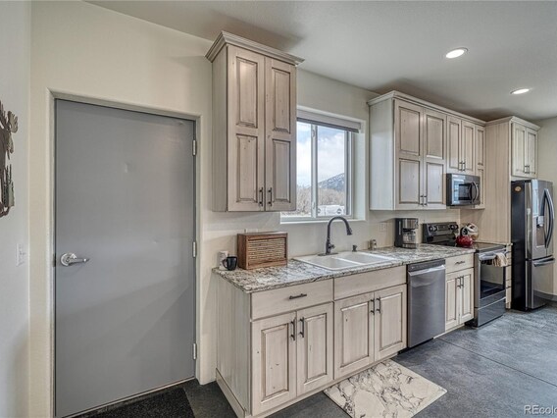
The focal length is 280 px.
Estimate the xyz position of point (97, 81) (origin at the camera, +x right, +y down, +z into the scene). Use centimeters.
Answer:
(-118, -82, 180)

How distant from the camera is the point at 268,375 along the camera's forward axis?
5.80 feet

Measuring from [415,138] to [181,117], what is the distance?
96.3 inches

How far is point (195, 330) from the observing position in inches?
87.3

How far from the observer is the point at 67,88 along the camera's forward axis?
172cm

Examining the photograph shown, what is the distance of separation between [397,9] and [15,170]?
8.10 ft

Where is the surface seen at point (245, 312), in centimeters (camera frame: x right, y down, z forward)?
(-21, 64, 174)

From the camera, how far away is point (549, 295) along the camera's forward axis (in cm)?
399

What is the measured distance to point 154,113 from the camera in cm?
206

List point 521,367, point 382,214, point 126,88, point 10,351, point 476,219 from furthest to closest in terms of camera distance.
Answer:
point 476,219
point 382,214
point 521,367
point 126,88
point 10,351

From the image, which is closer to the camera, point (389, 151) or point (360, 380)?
point (360, 380)

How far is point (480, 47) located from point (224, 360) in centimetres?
320

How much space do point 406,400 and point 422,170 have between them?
89.4 inches

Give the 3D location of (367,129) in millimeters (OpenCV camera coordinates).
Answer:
(995, -897, 3177)

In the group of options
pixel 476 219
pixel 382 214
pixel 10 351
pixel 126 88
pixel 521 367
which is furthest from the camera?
pixel 476 219

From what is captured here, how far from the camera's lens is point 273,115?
215 centimetres

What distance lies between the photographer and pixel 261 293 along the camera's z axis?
5.68 feet

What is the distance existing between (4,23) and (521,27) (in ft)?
10.4

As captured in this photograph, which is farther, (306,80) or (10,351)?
(306,80)

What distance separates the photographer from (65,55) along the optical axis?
5.64 ft

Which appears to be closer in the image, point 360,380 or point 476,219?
point 360,380

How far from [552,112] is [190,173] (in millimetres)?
4918

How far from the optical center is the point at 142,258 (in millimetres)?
2033
